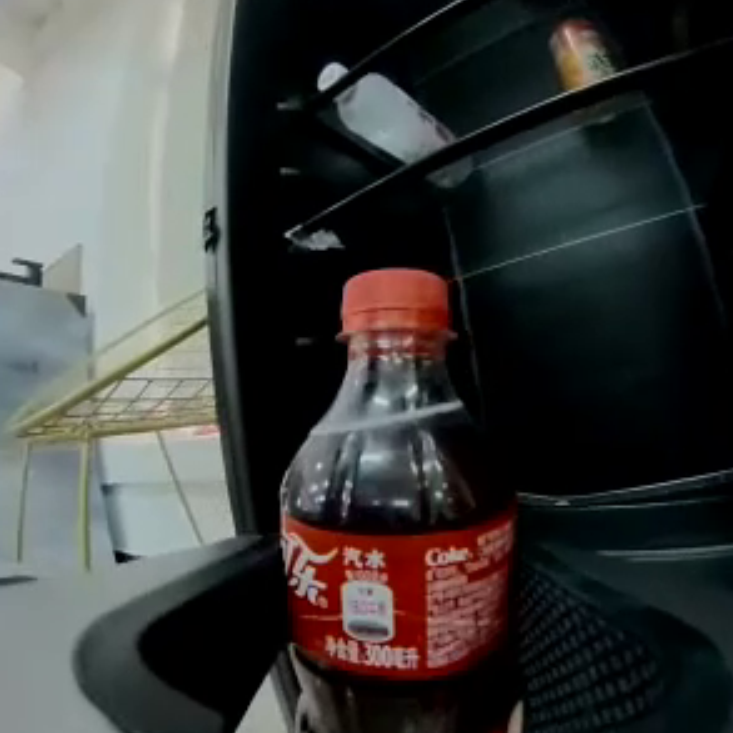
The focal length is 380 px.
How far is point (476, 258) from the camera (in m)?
0.450
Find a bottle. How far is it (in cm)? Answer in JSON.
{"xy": [394, 496], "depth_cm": 7.3}
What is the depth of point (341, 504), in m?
0.074
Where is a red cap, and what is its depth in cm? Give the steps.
Pixel: (389, 296)
Edge pixels: (343, 301), (445, 298)
Size in pixels = sqrt((445 - 343)^2 + (301 - 298)^2) = 102 px
Physical size ≈ 2.6 cm
Depth = focal length * physical size / size in pixels = 380 * 2.6 / 102 = 9.7 cm
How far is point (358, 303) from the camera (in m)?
0.094
